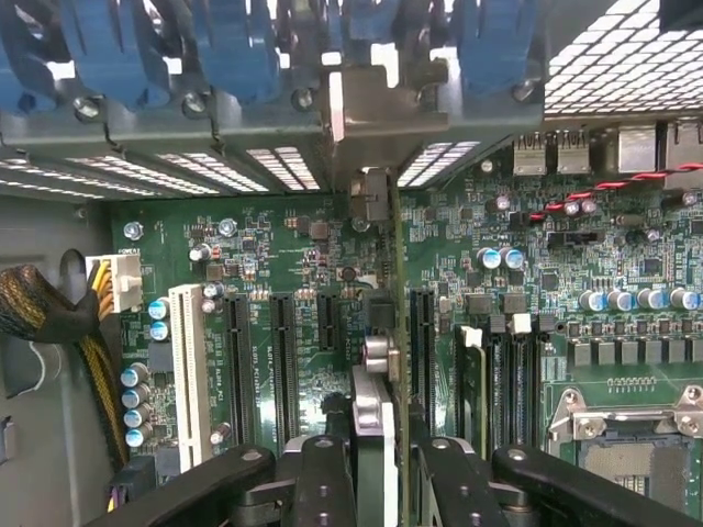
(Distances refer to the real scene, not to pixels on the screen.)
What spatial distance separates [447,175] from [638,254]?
0.104 meters

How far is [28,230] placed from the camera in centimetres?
15.1

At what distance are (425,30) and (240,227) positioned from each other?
5.31 inches

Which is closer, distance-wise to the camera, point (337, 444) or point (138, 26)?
point (138, 26)

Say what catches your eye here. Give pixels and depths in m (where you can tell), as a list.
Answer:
- gpu (398, 264)
- motherboard (275, 254): 0.192 m

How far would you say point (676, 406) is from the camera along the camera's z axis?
0.196 m

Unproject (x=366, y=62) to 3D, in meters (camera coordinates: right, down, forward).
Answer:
(0.003, -0.038, 0.079)

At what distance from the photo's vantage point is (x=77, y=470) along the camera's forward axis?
17.3cm

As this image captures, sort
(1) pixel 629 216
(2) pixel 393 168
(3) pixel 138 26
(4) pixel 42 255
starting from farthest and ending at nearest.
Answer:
(1) pixel 629 216
(4) pixel 42 255
(2) pixel 393 168
(3) pixel 138 26

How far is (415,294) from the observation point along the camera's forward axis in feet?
0.612

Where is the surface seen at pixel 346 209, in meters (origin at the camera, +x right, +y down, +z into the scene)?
(-0.002, -0.026, 0.191)

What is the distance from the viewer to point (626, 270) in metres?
0.192

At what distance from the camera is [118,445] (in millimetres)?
193

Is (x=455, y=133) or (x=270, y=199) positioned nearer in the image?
(x=455, y=133)

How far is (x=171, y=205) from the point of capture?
0.627 feet

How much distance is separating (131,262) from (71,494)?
9.5cm

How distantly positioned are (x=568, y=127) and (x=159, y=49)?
0.147 metres

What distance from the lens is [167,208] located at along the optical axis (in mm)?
191
